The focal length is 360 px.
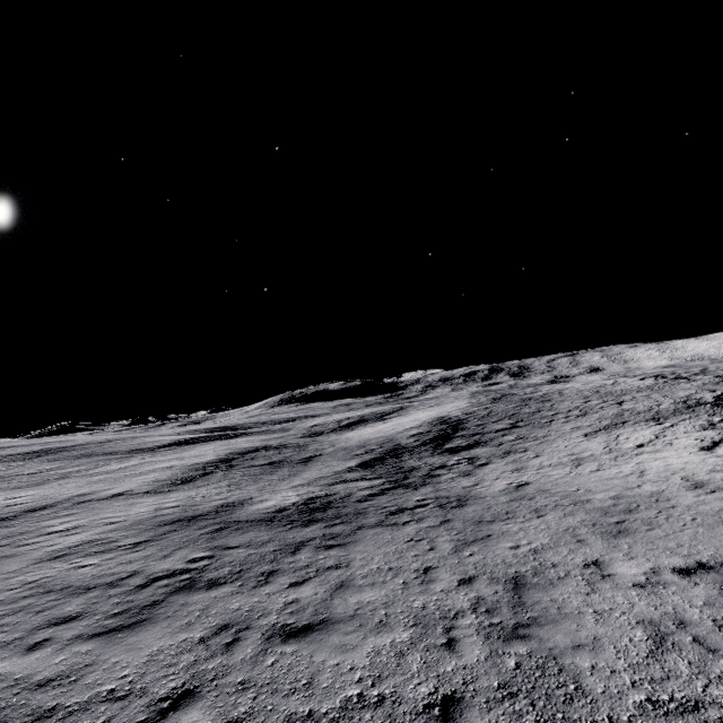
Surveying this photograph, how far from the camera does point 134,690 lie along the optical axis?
5.92m

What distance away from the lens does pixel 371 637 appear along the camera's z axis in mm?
6836

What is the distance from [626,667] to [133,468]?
113 ft

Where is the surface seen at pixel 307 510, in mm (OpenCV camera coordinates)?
(-2273, 6292, 15312)

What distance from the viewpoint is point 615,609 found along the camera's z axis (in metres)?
7.13

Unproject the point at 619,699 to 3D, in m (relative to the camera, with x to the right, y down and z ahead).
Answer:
(3.68, 4.82, 5.15)

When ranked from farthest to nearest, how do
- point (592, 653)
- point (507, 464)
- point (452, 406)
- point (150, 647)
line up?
1. point (452, 406)
2. point (507, 464)
3. point (150, 647)
4. point (592, 653)

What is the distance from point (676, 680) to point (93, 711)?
8.84 meters

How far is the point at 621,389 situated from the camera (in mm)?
39406

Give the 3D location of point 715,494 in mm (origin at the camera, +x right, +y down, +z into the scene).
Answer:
(12147, 4553, 12398)

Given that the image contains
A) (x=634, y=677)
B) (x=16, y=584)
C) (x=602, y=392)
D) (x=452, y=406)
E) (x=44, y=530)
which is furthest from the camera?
(x=452, y=406)

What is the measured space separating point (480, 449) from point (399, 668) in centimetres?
1981

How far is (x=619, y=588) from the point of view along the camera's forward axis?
7812 millimetres

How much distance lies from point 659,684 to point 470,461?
54.3 feet

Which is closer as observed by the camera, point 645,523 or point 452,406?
point 645,523

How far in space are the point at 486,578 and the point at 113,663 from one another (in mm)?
7809

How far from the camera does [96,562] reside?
37.3ft

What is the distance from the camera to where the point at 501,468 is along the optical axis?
19.6 meters

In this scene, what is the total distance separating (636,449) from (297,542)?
61.7 ft

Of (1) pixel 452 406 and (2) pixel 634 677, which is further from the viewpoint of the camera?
(1) pixel 452 406

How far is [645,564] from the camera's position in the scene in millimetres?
8641

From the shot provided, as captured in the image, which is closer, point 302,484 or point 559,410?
point 302,484

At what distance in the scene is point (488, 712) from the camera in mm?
5094
